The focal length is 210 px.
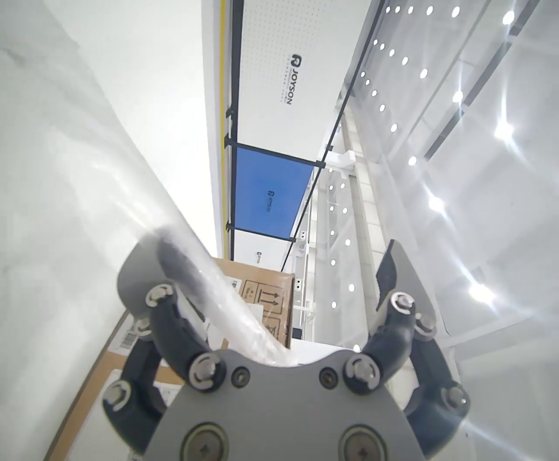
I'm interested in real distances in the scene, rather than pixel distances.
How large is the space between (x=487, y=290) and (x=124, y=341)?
5.560 m

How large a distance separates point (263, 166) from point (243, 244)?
158.3 cm

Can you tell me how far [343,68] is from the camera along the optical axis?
67.56 inches

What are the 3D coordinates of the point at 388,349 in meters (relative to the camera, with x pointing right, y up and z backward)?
(0.033, -0.038, -0.065)

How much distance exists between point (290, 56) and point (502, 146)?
499.0 cm

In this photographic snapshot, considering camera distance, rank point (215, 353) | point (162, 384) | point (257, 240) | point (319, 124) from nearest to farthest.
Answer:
1. point (215, 353)
2. point (162, 384)
3. point (319, 124)
4. point (257, 240)

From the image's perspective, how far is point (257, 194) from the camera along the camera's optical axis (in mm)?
2809

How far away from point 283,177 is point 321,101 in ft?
3.041

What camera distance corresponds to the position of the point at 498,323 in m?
3.472

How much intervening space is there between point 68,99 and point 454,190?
643.0 centimetres

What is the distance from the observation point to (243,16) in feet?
5.144

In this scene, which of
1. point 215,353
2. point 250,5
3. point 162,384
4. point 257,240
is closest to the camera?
point 215,353

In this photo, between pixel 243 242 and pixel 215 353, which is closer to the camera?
pixel 215 353

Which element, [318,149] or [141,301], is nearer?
[141,301]

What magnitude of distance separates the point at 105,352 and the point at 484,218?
5845 millimetres

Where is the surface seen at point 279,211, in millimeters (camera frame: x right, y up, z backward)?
(-85, 269, -2959)

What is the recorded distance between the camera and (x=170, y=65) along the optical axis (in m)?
0.172

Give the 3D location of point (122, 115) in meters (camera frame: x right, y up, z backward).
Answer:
(-0.116, 0.081, -0.140)

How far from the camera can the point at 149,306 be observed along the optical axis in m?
0.071

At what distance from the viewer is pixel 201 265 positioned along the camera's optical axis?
104mm

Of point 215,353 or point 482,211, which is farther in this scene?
point 482,211

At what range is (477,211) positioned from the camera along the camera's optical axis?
14.084 feet

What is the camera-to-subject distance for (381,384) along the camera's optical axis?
0.184 ft
